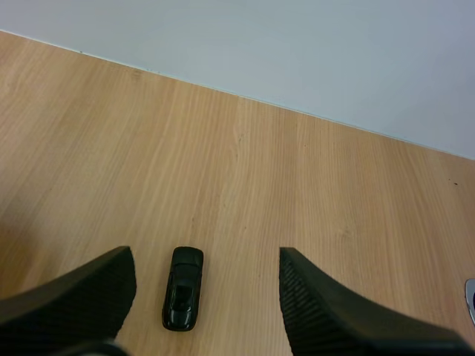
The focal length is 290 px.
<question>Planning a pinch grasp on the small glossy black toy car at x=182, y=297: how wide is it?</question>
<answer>roughly 26 millimetres</answer>
